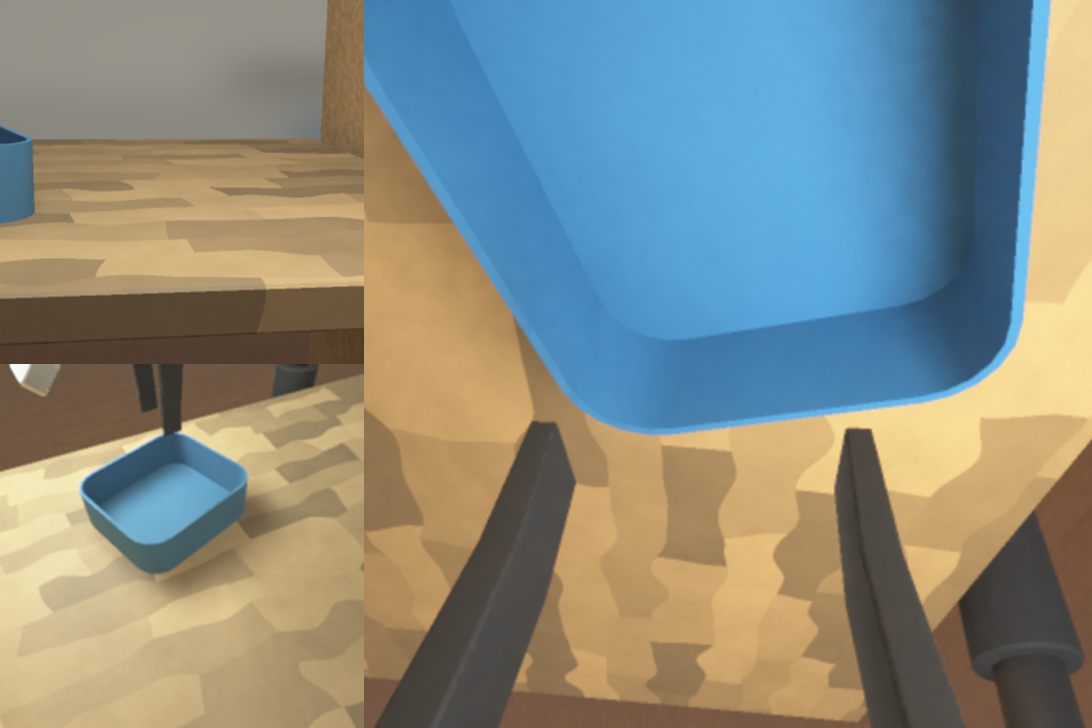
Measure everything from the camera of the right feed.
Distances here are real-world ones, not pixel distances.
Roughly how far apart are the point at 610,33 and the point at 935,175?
0.13 m

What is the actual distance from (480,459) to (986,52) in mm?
343

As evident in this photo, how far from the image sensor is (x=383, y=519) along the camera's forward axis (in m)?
0.44

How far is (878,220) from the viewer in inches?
9.77

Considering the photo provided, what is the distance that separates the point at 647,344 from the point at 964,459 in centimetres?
19.8

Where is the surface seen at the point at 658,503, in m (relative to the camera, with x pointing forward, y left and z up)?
(0.407, 0.046, -0.092)

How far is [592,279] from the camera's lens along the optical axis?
27.8 cm

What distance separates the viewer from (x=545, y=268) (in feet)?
0.79

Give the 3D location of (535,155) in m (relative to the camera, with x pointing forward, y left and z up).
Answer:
(0.238, 0.074, 0.081)

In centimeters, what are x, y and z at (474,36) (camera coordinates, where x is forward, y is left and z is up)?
(21.0, 8.6, 11.1)

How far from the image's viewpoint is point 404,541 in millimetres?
463

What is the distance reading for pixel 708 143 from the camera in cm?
23.0

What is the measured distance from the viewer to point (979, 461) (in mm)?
357

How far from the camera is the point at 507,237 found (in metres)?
0.22

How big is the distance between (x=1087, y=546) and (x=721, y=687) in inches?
58.98

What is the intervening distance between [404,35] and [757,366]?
0.561 feet

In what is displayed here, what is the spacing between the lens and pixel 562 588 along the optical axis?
503mm

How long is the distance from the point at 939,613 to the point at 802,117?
0.42 meters
